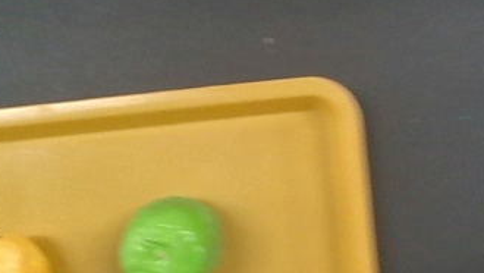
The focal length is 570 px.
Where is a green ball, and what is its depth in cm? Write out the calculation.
Position in the image: (170, 244)
Endpoints: (119, 246), (220, 246)
Size in the image = 220 - 119 = 101 px
True size ≈ 7.2 cm
Distance from the camera = focal length * true size / size in the image = 570 * 7.2 / 101 = 40.6 cm
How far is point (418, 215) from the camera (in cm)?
46.7
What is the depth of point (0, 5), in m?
0.45
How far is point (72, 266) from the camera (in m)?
0.45
